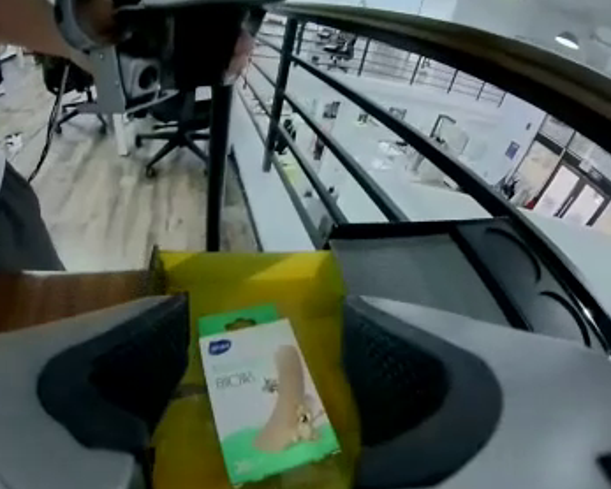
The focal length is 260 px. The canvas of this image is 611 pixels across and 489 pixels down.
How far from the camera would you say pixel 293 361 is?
19.0cm

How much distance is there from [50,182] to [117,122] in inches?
19.31

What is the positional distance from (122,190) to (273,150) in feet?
2.57

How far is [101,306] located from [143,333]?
178 mm

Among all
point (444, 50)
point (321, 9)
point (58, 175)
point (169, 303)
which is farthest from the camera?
point (58, 175)

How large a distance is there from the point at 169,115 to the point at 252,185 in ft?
1.73

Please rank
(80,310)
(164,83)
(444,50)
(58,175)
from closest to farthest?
(164,83)
(80,310)
(444,50)
(58,175)

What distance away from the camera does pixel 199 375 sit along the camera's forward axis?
190mm

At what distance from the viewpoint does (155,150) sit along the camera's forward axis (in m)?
1.31

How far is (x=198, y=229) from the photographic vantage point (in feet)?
3.64

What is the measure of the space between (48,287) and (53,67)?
175.3 centimetres

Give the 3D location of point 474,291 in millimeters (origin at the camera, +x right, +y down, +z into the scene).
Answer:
(150, 47, 232)

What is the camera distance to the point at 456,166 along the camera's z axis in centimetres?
42.9

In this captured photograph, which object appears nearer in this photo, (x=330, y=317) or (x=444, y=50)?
(x=330, y=317)

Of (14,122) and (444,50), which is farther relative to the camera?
(14,122)

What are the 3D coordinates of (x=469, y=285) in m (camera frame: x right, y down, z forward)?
(0.147, 0.043, 0.236)

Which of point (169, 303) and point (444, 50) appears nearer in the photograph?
point (169, 303)

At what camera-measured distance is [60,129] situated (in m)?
1.17

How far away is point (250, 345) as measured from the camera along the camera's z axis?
0.19 meters

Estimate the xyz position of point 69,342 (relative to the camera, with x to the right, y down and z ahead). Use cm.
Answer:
(-5.3, 2.7, 4.9)

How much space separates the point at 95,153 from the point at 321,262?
1.58m

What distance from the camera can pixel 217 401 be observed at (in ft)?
0.54

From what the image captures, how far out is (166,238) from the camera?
103.5 centimetres
